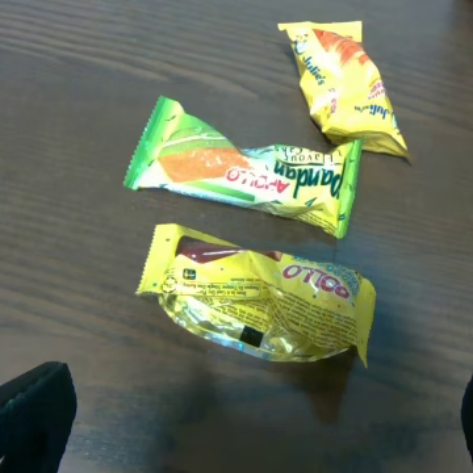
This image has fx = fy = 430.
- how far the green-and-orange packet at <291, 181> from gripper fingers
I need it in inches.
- 5.6 inches
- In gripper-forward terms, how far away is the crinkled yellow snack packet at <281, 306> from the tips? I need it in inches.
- 3.2 inches
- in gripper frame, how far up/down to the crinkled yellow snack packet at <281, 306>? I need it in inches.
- 1.4 inches down
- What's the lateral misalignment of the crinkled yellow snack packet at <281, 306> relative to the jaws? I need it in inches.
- 0.3 inches to the right
